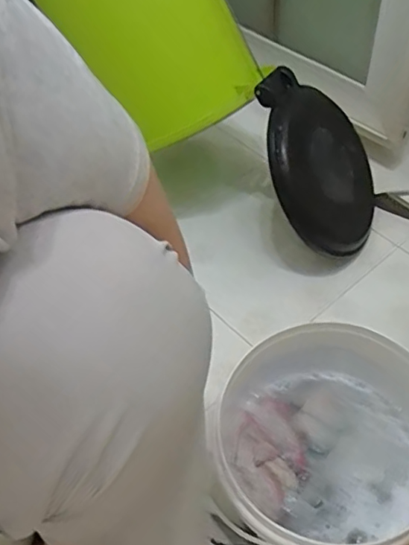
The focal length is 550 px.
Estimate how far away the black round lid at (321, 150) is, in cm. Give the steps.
Opposite edges: (287, 67), (335, 256)
True span ≈ 28.7 cm
Apparent span = √((335 − 287)² + (256 − 67)²) = 195 px
Distance from the camera = focal length × true span ÷ apparent span = 550 × 28.7 ÷ 195 = 80.9 cm
